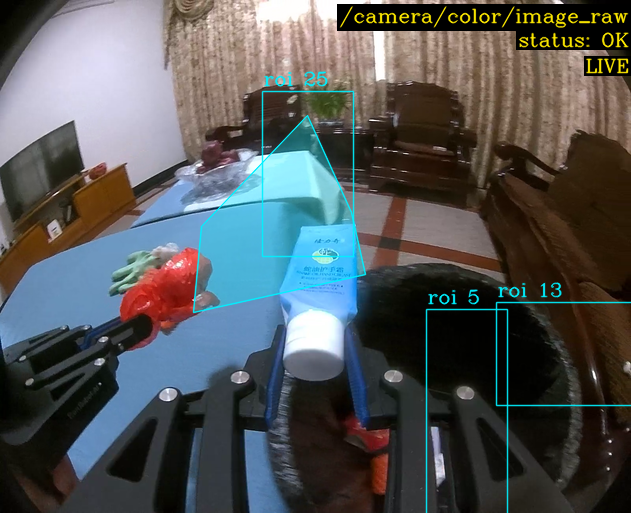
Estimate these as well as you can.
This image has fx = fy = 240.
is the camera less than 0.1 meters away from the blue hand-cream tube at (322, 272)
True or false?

False

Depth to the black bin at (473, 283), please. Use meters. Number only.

0.259

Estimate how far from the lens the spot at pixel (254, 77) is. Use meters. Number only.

2.178

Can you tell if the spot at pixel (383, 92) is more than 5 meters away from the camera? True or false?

False

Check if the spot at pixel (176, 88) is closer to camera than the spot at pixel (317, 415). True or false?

False

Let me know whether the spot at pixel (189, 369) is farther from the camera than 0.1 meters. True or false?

True

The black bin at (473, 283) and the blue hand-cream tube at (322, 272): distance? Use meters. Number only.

0.223

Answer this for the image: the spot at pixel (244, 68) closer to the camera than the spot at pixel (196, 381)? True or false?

False

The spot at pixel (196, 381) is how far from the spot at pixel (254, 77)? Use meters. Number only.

3.184

